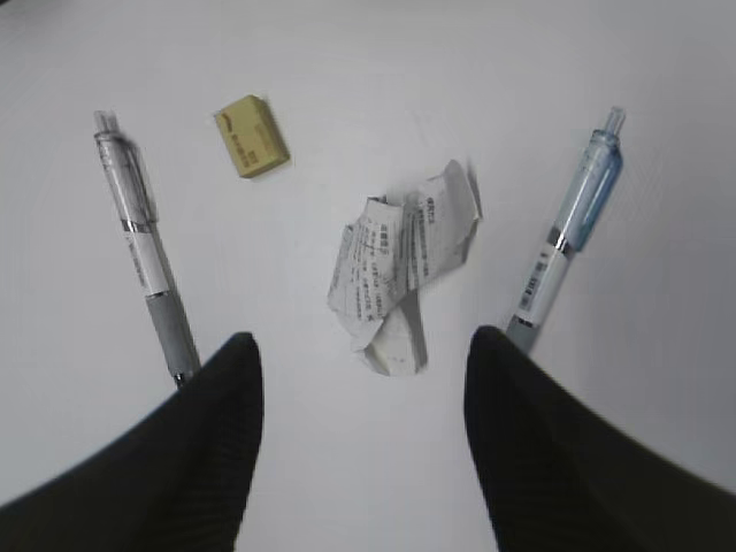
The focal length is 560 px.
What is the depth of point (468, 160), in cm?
24.1
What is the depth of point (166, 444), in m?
0.078
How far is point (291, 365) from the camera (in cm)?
26.3
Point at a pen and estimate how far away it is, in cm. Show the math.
Location: (602, 161)
Edge pixels: (554, 222), (586, 236)
Span in pixels = √((586 - 554)² + (236 - 222)²) = 35 px
Real span ≈ 1.4 cm
Depth = focal length · real span / span in pixels = 560 · 1.4 / 35 = 22.4 cm
